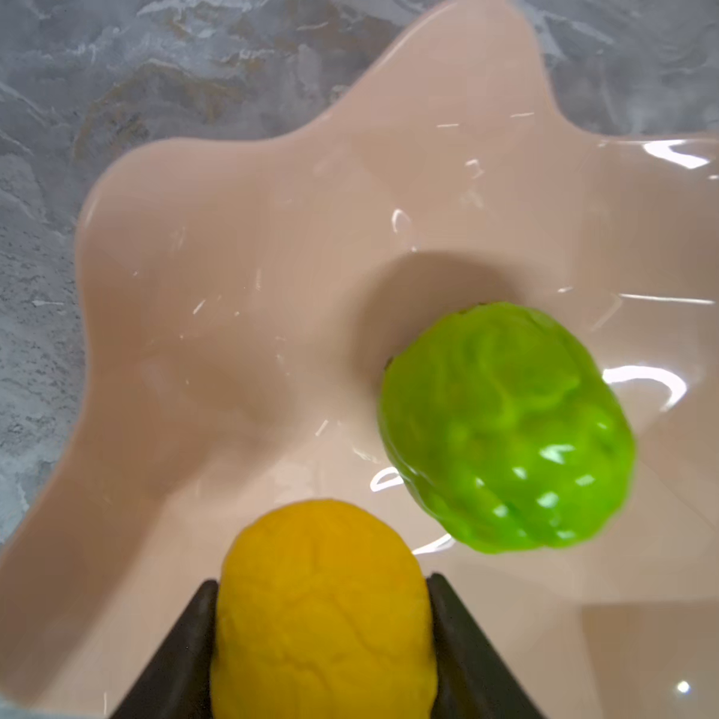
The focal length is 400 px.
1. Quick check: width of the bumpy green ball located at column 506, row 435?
6cm.
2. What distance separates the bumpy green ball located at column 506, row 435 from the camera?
10cm.
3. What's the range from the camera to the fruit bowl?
12cm.
